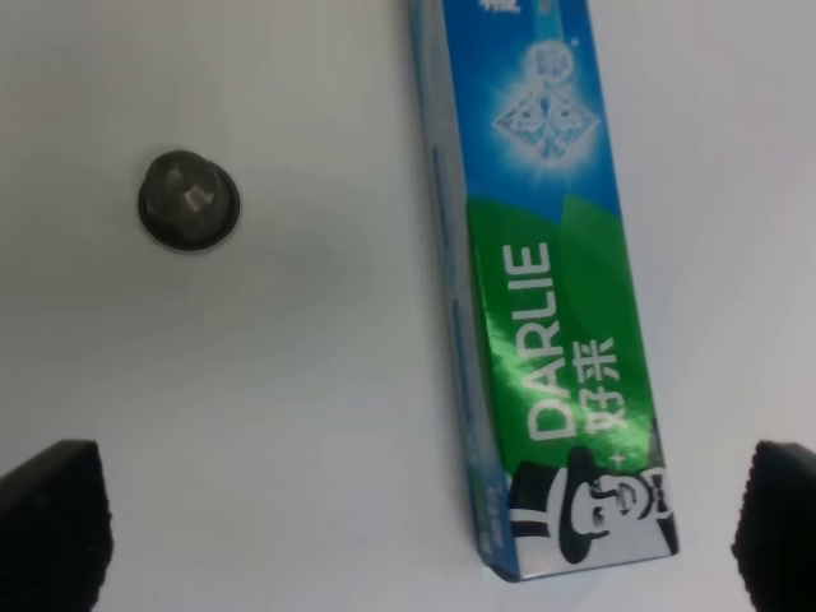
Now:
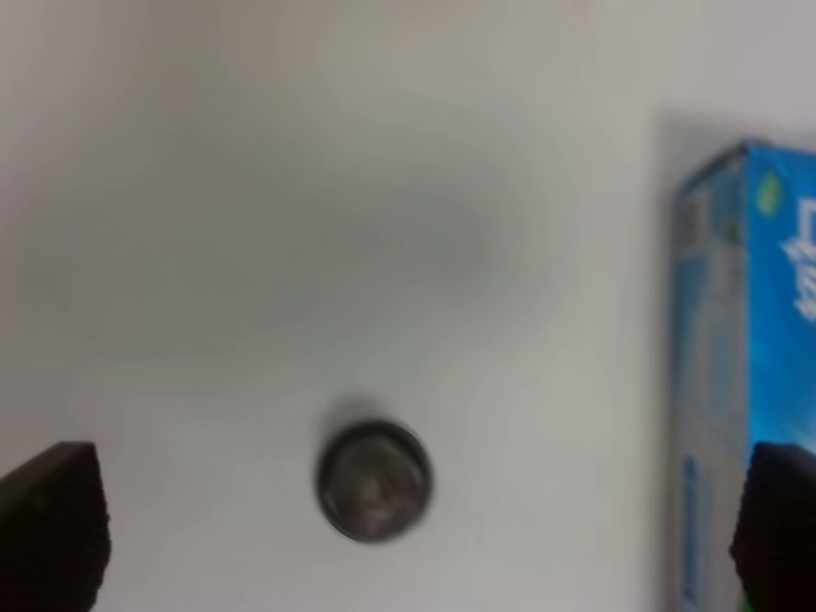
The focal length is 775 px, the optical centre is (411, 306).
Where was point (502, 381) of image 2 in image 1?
[290, 124]
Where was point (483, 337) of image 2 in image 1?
[269, 92]
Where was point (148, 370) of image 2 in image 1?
out of view
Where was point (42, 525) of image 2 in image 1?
on the gripper
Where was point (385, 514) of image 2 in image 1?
[199, 199]
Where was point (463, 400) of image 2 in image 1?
[260, 141]
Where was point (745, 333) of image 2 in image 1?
[444, 27]
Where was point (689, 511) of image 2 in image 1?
[442, 194]
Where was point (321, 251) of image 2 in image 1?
[125, 36]
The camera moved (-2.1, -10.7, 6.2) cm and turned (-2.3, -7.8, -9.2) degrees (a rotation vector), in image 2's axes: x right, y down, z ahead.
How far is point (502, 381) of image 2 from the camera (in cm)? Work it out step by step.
Same point in image 1: (290, 124)
Lens distortion: small
With the camera's turn undone = (290, 124) rotated by (2.3, 7.8, 9.2) degrees = (428, 84)
Shift in y = 84 - 381 = -297 px
Pixels from centre = 84 - 306 = -222 px
Depth = (focal length · move down - pixels from centre · move ahead) / shift = (775 · (-10.7) - (-222) · 6.2) / (-297) = (-8292.5 - (-1376.4)) / (-297) = -6916.1 / (-297) = 23.3 cm
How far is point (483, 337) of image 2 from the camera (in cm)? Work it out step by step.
Same point in image 1: (269, 92)
Lens distortion: small
With the camera's turn undone = (269, 92) rotated by (2.3, 7.8, 9.2) degrees = (413, 50)
Shift in y = 50 - 337 = -287 px
Pixels from centre = 50 - 306 = -256 px
Depth = (focal length · move down - pixels from centre · move ahead) / shift = (775 · (-10.7) - (-256) · 6.2) / (-287) = (-8292.5 - (-1587.2)) / (-287) = -6705.3 / (-287) = 23.4 cm
